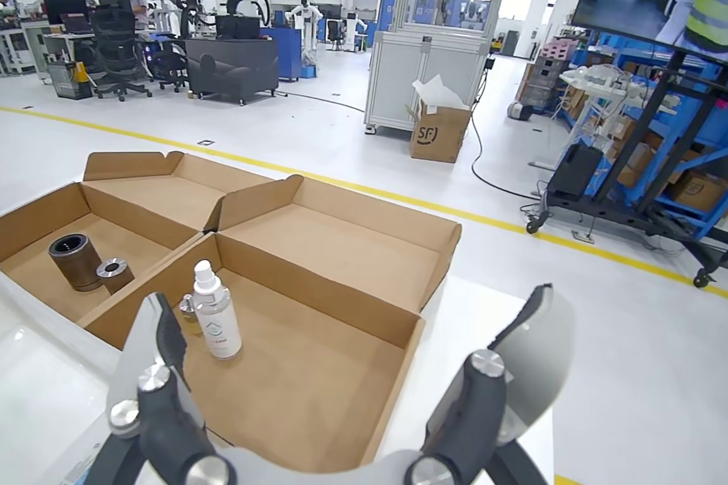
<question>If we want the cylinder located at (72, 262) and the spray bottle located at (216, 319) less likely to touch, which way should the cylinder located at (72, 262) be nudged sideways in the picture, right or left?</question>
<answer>Left</answer>
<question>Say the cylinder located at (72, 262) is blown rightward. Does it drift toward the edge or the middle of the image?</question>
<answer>The middle</answer>
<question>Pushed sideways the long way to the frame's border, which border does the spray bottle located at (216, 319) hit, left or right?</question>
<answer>Right</answer>
